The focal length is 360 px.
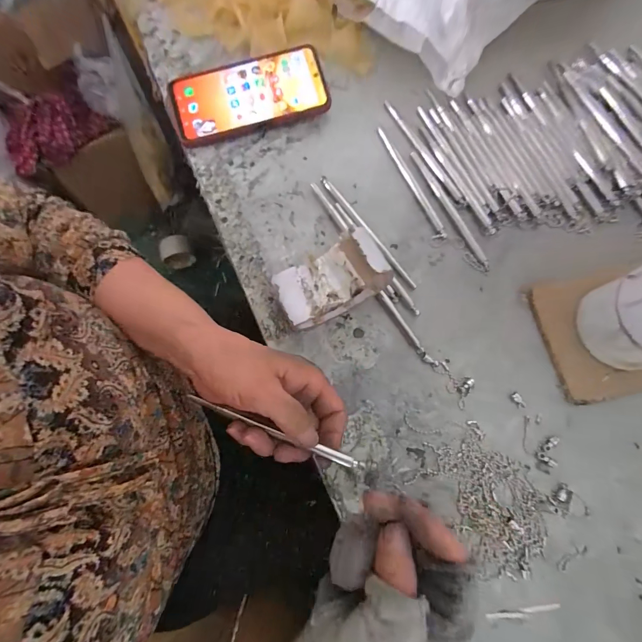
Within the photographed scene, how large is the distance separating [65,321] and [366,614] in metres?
0.250

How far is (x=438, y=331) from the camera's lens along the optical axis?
0.351 m

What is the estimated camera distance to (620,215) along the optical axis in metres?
0.394

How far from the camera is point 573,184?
39.6 cm

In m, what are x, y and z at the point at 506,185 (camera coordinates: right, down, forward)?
(0.194, -0.140, 0.391)

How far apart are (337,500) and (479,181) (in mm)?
349

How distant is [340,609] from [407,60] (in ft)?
1.687

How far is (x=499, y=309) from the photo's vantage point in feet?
1.179

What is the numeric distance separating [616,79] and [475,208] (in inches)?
9.29

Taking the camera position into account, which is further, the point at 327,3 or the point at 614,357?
the point at 327,3

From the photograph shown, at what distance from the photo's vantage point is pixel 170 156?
0.721 m

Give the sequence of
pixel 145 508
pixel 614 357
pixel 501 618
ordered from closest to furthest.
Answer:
pixel 145 508
pixel 501 618
pixel 614 357

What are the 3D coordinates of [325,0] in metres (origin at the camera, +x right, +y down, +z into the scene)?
(0.005, -0.370, 0.440)

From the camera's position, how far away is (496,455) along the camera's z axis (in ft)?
1.048

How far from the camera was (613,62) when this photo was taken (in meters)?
0.444

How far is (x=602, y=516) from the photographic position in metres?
0.313

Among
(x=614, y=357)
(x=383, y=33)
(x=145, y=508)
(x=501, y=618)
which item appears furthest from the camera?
(x=383, y=33)

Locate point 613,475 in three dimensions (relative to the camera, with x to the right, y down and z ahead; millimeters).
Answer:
(263, 141, 323)

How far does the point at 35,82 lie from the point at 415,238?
83.9 centimetres

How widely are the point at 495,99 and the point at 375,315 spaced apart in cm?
29.4

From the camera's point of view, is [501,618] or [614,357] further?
[614,357]

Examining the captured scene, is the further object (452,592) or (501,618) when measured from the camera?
(501,618)

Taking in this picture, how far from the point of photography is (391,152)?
0.400 metres
